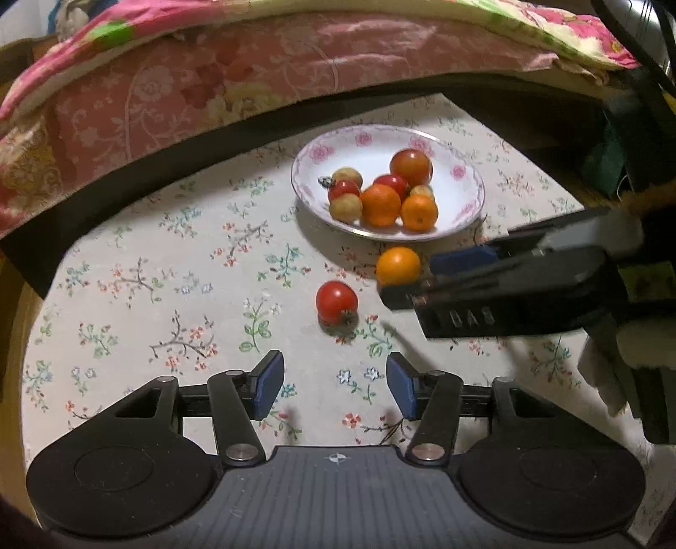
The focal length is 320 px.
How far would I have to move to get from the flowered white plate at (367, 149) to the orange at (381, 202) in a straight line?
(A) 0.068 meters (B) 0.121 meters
B
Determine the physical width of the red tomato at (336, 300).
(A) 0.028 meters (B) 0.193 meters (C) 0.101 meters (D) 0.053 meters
A
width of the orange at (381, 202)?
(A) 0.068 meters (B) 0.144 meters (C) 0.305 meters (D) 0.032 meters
D
